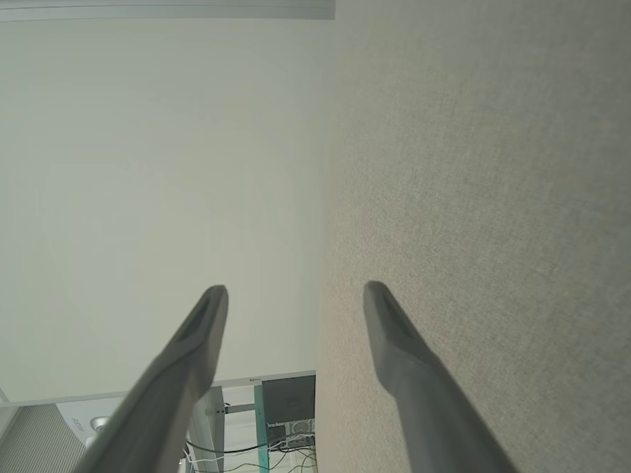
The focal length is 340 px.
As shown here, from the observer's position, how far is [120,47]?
2.074 feet

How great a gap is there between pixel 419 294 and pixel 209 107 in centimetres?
64.5

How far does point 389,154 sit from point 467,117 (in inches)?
3.03

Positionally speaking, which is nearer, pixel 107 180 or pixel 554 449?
pixel 554 449

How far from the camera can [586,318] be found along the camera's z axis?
120mm

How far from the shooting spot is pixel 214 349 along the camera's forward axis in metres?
0.086

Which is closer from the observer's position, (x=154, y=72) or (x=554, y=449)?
(x=554, y=449)

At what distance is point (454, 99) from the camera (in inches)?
7.08

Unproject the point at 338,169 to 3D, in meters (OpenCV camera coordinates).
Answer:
(0.024, -0.072, 0.377)

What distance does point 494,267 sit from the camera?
0.158m

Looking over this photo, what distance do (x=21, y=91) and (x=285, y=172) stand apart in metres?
0.540

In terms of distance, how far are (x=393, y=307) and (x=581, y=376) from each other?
0.277 ft

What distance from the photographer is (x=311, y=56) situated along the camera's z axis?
0.705 m

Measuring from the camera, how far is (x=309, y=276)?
3.057ft

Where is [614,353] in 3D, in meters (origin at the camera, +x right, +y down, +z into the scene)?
(0.098, 0.038, 0.111)

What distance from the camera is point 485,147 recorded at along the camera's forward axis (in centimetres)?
16.1

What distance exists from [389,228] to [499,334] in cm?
10.8

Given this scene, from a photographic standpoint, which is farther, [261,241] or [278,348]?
[278,348]

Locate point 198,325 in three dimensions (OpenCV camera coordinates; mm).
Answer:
(-31, 24, 87)

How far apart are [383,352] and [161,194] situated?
77.8 cm

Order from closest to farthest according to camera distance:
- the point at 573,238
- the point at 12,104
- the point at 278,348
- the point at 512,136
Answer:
the point at 573,238 < the point at 512,136 < the point at 12,104 < the point at 278,348

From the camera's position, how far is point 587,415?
119 mm

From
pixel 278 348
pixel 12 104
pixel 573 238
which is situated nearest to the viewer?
pixel 573 238
